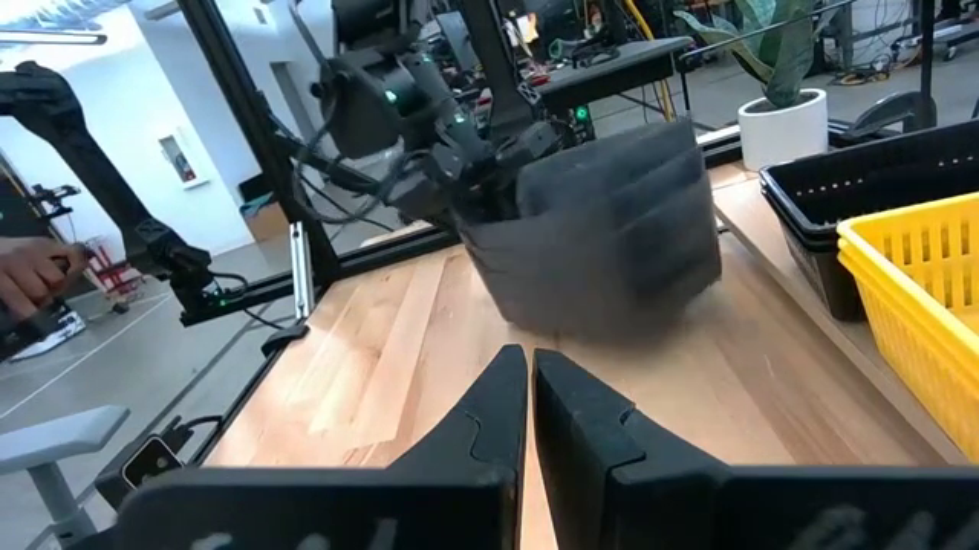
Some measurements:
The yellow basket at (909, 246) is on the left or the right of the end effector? right
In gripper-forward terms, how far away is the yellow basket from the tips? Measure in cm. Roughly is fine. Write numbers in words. twelve centimetres
